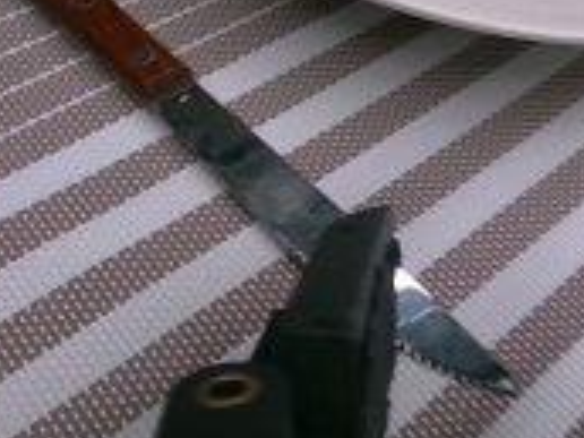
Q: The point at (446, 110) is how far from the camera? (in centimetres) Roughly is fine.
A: 19 cm from the camera.
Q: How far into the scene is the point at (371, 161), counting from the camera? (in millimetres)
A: The point at (371, 161) sits about 177 mm away.
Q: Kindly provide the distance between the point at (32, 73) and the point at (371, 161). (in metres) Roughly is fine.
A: I get 0.09 m.
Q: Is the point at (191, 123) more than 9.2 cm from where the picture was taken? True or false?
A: True.
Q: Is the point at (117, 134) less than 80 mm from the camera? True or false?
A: False.
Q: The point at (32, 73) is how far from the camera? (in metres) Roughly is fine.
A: Approximately 0.20 m.
